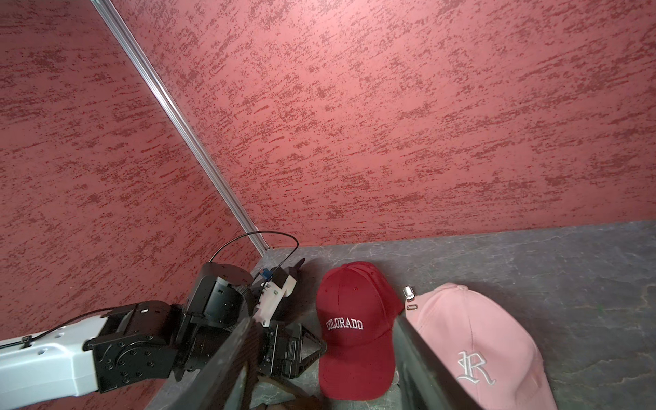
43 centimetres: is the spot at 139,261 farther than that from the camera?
yes
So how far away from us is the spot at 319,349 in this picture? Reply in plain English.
From where the picture was taken, the spot at 319,349 is about 38.3 centimetres away.
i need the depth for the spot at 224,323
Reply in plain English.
Seen from the camera, the spot at 224,323 lies at a depth of 30.3 centimetres.
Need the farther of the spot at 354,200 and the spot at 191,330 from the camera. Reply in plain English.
Between the spot at 354,200 and the spot at 191,330, the more distant from the lens is the spot at 354,200.
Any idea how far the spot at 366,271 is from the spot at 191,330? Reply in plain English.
As the crow flies, the spot at 366,271 to the spot at 191,330 is 33.6 centimetres.
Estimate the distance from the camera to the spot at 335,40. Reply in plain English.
Along the camera's viewing axis, the spot at 335,40 is 47.6 centimetres out.
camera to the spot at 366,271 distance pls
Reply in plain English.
The photo places the spot at 366,271 at a depth of 50.3 centimetres.
